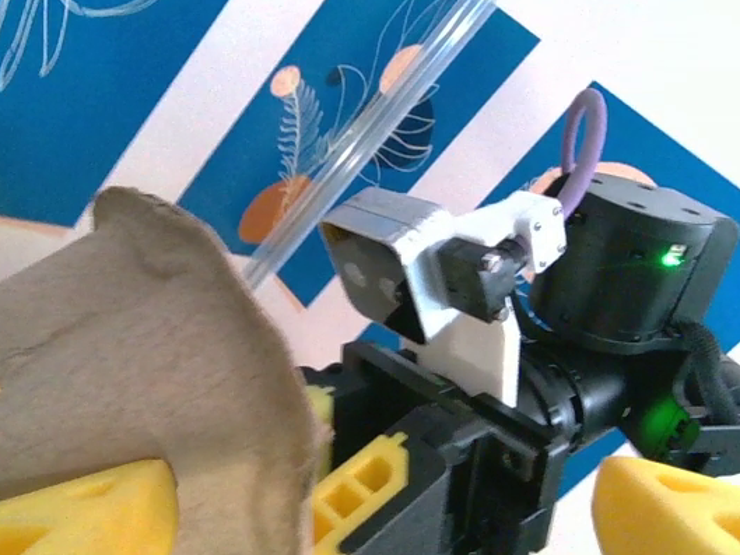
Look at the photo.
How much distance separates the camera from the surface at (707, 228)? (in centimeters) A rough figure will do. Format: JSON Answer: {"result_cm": 21}
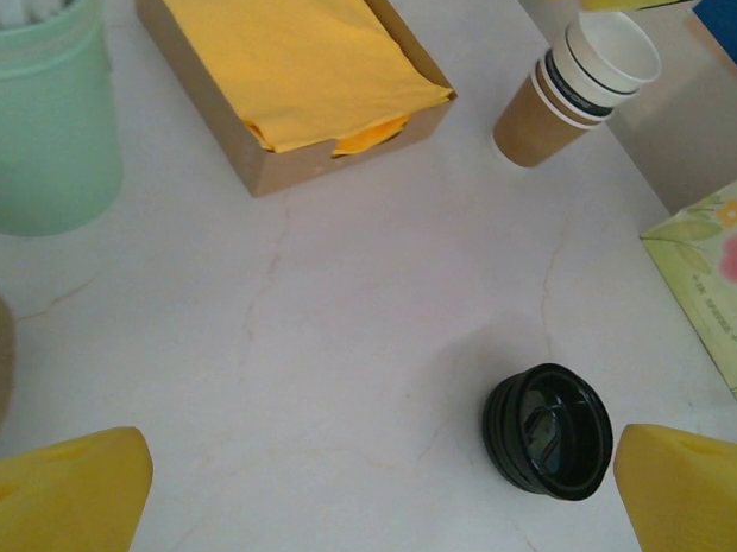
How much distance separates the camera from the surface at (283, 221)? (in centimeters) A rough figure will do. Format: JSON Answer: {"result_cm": 38}
